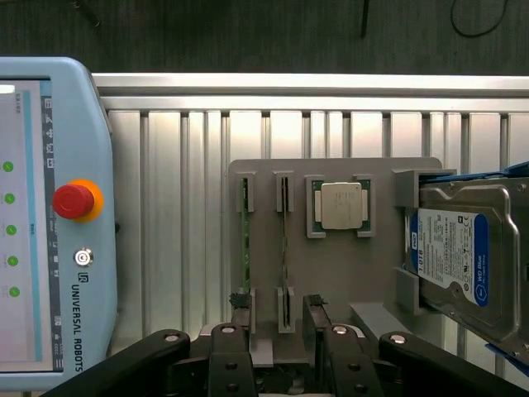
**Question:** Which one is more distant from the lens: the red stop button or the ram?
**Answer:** The ram is deeper.

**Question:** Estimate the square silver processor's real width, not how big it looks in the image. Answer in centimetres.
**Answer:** Somewhere near 3.8 cm.

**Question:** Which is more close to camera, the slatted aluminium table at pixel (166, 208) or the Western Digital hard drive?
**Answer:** Going with the Western Digital hard drive.

